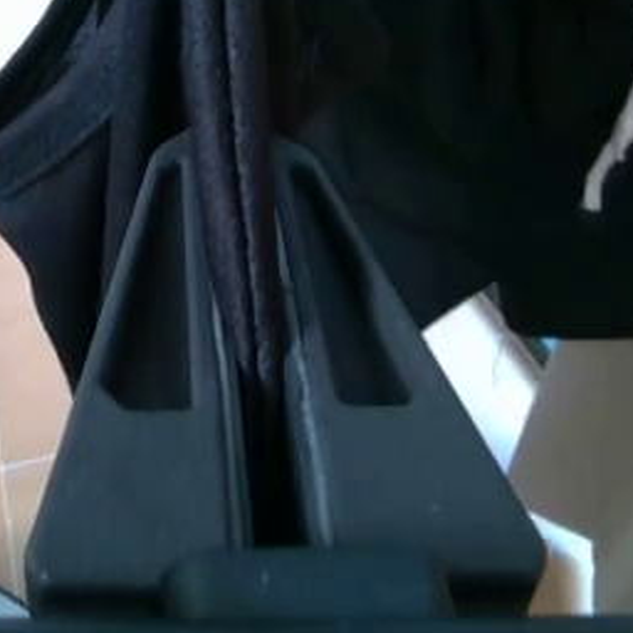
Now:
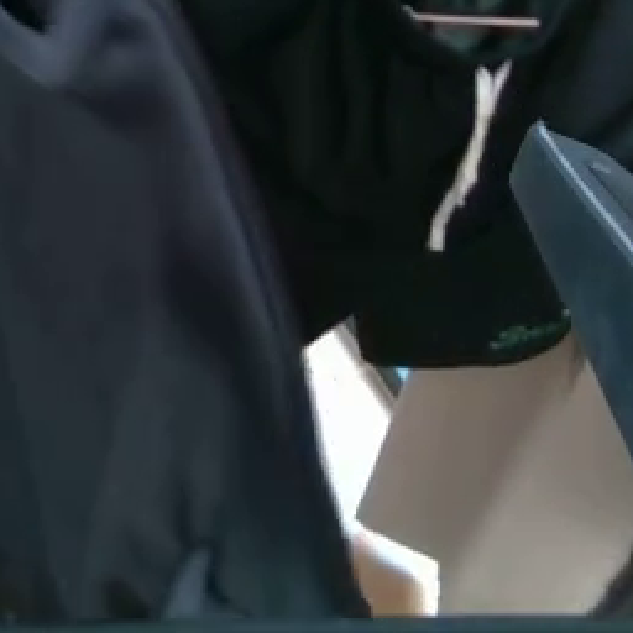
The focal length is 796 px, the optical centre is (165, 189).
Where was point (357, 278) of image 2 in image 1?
[500, 242]
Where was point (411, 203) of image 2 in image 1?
[563, 160]
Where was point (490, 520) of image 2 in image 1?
out of view
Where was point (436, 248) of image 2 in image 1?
[591, 208]
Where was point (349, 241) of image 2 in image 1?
[494, 202]
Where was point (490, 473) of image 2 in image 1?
out of view
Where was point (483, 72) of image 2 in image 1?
out of view
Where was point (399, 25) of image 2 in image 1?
out of view
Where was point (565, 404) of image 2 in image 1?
out of view
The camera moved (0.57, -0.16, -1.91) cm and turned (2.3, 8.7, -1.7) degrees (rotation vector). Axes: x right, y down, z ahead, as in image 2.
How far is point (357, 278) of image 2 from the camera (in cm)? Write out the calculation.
In image 1: (500, 242)
Lens distortion: small
Without the rotation = (500, 242) rotated by (-2.3, -8.7, 1.7) degrees = (364, 279)
Disparity in x = 364 - 357 = 7 px, too small to triangulate
Depth by eye ≈ 70.6 cm
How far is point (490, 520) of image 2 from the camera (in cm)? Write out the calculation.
In image 1: out of view, so can't triangulate
Depth by eye ≈ 96.0 cm
